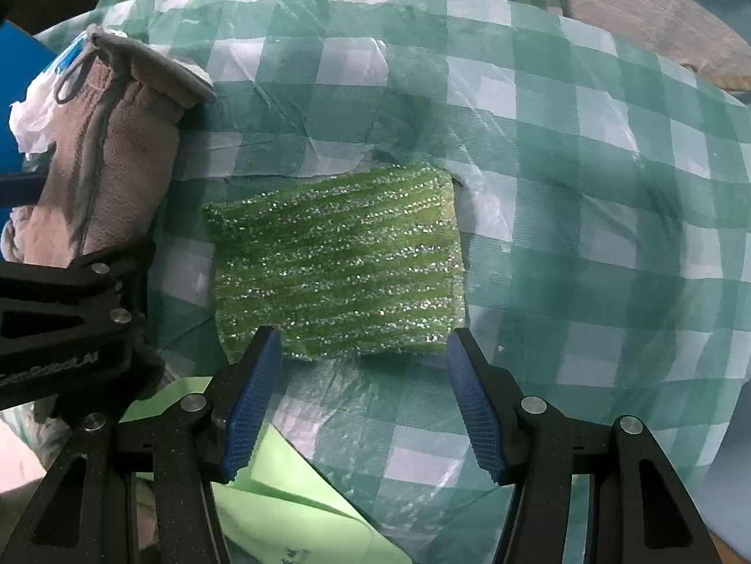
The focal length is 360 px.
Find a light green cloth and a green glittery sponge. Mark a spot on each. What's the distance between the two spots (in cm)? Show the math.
Light green cloth: at (297, 524), depth ≈ 13.9 cm
Green glittery sponge: at (337, 266), depth ≈ 14.2 cm
Difference in the image plane ≈ 13.7 cm
Depth difference = 14.2 − 13.9 = 0.3 cm
Total distance = √(difference in the image plane² + depth difference²) = √(13.7² + 0.3²) = 13.7 cm
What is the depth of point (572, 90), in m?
0.15
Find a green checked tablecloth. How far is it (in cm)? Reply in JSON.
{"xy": [577, 162], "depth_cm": 14.4}
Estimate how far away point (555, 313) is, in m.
0.14
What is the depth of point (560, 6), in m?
0.47
